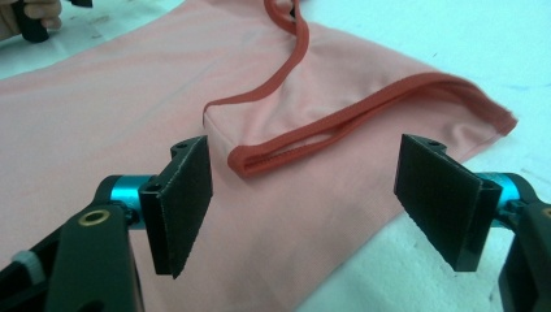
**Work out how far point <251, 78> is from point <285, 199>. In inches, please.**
about 4.3in

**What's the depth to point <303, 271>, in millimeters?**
about 116mm

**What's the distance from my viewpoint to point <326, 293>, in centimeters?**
about 10.9cm

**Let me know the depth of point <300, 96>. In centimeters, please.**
about 18.1cm

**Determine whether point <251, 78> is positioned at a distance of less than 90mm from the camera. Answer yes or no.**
no

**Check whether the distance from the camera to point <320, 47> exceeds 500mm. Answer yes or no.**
no

